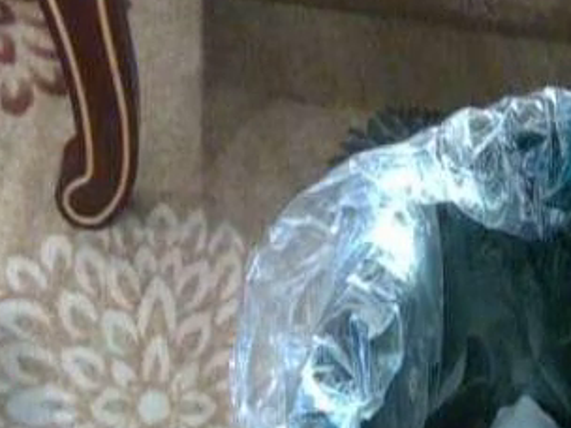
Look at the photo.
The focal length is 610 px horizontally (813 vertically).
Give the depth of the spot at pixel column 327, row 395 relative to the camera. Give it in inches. It's 6.1in away.
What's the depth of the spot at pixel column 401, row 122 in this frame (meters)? Close to 0.952m.
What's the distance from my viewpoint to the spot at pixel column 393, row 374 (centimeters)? It's roughly 16.5cm from the lens.
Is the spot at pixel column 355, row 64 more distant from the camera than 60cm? Yes
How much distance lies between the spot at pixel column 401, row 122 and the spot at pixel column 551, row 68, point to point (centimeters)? Roughly 35.9cm.
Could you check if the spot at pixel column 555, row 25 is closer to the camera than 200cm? Yes
